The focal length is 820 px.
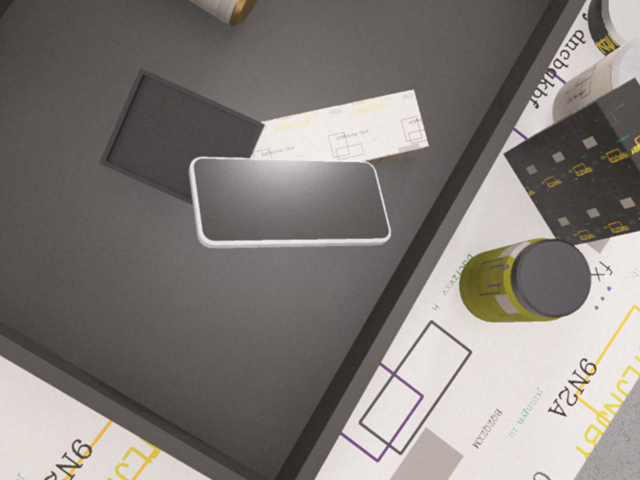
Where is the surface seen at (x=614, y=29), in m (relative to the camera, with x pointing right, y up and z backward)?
(0.251, 0.179, -0.698)

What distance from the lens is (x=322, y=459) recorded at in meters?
0.58

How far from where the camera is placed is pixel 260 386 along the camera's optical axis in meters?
0.65

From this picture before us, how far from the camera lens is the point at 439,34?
70.6 cm

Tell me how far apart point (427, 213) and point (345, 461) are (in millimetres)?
214

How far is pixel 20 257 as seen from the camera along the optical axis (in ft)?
2.08

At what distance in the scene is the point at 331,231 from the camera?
23.61 inches

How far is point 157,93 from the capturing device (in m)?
0.61

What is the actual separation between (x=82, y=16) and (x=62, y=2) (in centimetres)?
1.9

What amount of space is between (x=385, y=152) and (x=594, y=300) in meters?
0.23

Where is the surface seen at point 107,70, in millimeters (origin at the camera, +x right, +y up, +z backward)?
(-171, 137, -659)

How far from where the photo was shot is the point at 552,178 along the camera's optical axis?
652 mm

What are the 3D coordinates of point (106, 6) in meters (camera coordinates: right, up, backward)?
(-0.174, 0.190, -0.664)

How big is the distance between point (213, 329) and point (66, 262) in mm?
125

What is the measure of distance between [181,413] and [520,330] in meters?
0.29

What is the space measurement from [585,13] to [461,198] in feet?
0.81

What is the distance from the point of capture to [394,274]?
2.201 ft

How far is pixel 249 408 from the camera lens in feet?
2.12
